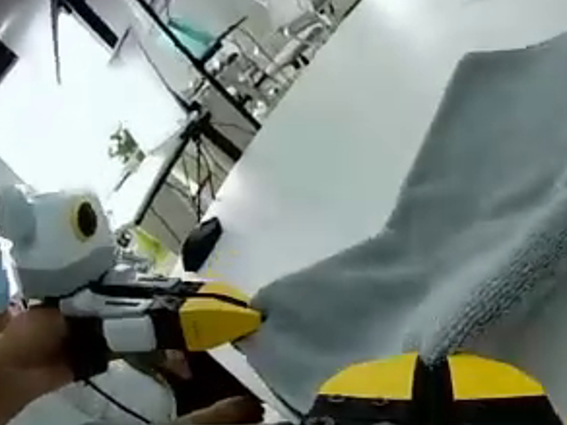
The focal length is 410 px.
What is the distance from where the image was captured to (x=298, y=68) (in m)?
3.27

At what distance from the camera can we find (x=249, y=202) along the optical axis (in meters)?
0.64

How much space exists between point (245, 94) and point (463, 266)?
8.167ft

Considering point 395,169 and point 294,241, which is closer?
point 395,169

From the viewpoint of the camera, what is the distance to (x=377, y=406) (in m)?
0.08

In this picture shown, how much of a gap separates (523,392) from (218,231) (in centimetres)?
60.4

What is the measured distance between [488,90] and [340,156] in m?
0.22

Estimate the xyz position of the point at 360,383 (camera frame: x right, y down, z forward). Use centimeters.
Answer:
(1.6, 4.2, 9.4)

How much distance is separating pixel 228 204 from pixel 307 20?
9.437 ft

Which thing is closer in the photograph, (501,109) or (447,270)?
(447,270)

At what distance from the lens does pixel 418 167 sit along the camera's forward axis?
312 mm

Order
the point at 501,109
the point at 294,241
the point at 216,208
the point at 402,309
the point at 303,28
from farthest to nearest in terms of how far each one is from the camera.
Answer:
the point at 303,28 → the point at 216,208 → the point at 294,241 → the point at 501,109 → the point at 402,309

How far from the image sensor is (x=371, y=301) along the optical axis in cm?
25.0

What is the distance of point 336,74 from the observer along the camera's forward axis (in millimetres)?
700

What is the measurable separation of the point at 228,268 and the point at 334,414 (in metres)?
0.49

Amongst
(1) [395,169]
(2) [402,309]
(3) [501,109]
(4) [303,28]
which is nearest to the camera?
(2) [402,309]

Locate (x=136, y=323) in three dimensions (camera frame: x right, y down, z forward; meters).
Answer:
(-0.091, 0.065, 0.230)

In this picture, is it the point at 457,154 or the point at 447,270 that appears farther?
the point at 457,154

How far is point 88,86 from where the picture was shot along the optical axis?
13.986 feet

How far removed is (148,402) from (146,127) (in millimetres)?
635

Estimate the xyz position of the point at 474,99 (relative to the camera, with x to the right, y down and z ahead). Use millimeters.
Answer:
(158, -95, 309)

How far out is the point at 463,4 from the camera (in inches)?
19.61

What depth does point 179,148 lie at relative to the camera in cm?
84.1
